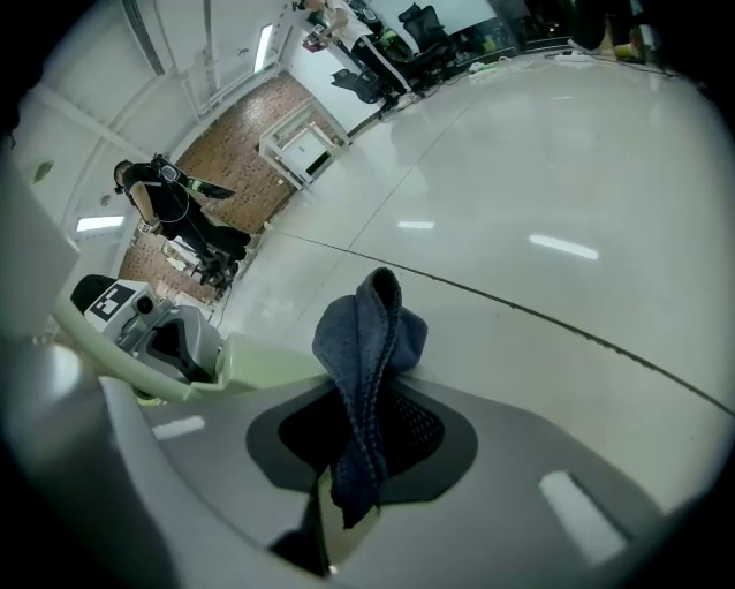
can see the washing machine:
False.
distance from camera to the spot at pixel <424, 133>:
0.38 m.
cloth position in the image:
<368, 341>
